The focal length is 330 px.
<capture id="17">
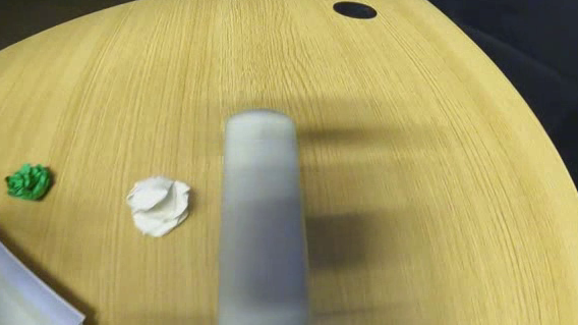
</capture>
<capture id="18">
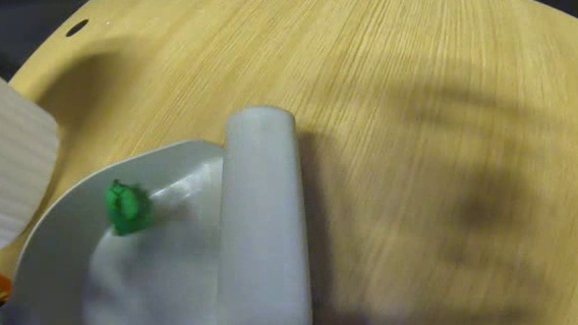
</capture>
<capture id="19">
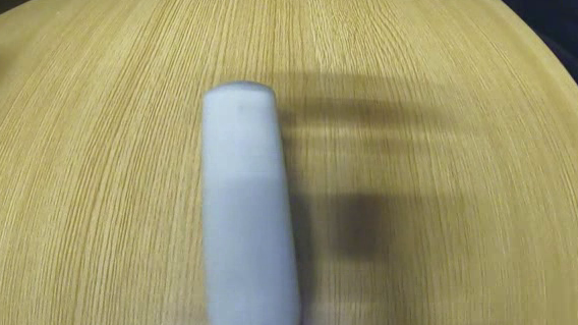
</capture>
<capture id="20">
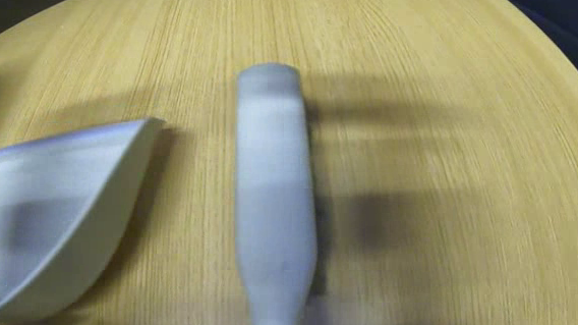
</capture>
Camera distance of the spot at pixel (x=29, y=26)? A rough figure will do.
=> Approx. 40 cm
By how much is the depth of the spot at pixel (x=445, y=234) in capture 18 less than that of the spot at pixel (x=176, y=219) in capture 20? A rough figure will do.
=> 4 cm
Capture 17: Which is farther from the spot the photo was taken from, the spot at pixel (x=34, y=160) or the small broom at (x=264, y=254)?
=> The spot at pixel (x=34, y=160)
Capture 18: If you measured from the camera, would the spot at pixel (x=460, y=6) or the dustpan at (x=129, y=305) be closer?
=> The dustpan at (x=129, y=305)
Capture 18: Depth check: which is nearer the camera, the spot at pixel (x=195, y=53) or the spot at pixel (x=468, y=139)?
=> The spot at pixel (x=468, y=139)
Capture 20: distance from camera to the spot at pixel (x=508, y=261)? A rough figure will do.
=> Approx. 17 cm
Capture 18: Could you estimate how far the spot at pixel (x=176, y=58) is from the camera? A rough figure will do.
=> Approx. 27 cm
